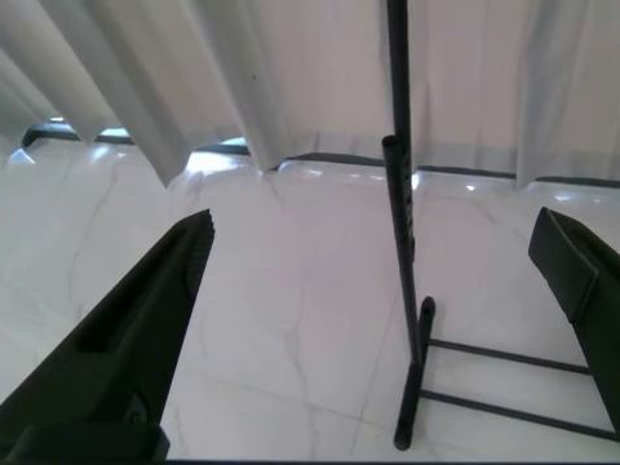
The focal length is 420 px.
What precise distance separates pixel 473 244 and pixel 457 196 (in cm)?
21.0

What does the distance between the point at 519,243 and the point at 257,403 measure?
0.89m

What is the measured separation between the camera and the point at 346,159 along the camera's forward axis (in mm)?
1615

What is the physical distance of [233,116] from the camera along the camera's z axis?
1689 millimetres

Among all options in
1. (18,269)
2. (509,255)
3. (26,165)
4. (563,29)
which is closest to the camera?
(563,29)

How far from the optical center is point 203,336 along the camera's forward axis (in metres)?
1.28

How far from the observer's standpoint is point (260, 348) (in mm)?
1210

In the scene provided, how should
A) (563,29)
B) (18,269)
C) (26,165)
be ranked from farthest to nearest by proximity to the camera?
(26,165) > (18,269) > (563,29)

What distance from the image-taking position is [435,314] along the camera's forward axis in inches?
45.63

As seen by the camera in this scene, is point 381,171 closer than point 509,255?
No

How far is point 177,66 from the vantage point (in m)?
1.56

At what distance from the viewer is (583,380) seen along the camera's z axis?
0.96 m

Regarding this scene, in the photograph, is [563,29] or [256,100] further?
[256,100]

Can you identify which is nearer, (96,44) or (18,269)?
(96,44)

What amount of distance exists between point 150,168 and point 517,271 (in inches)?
60.05

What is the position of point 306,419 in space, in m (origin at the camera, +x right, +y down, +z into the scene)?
(-0.007, 0.469, 1.052)

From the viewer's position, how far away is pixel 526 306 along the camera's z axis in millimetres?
1114

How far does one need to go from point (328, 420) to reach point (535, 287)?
2.212ft

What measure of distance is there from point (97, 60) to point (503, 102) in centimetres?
135.4

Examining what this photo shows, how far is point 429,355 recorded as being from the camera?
108.8 centimetres

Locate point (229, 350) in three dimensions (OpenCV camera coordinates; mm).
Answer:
(-231, 342, 1230)

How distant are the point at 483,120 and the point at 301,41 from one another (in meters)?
0.63

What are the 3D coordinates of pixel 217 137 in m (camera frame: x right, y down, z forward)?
(-0.392, -0.407, 1.833)
